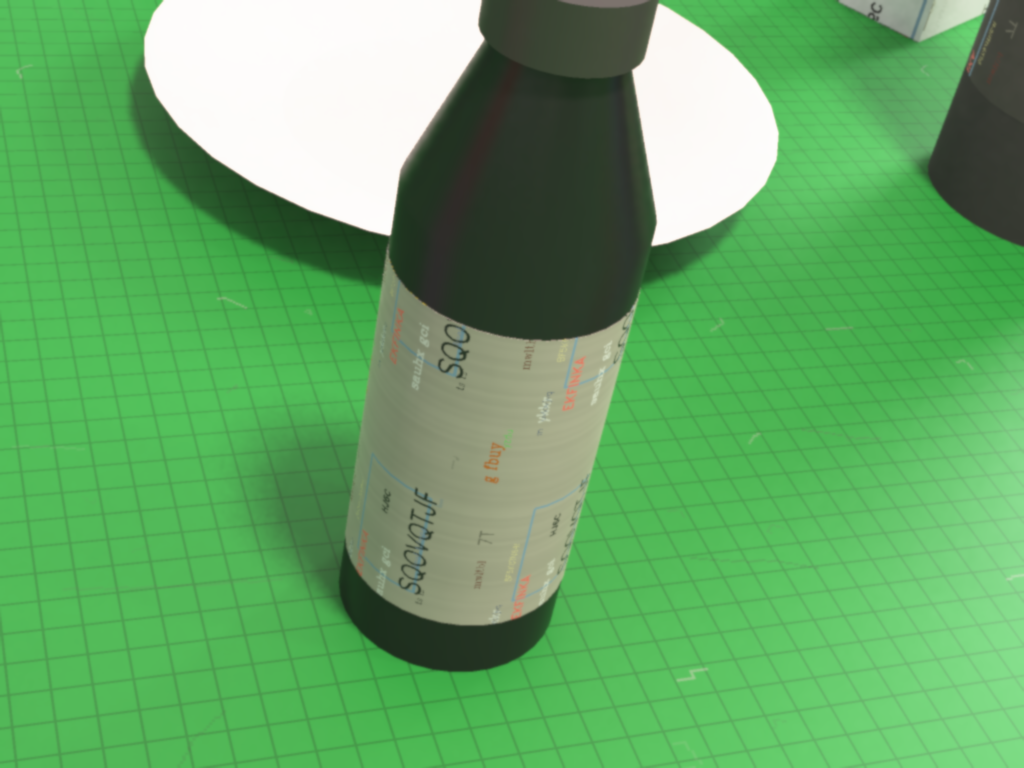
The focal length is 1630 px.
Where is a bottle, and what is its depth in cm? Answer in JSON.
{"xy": [500, 334], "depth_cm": 29.4}
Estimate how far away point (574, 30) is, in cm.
26.7
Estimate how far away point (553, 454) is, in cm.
31.6
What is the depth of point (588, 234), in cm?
28.6
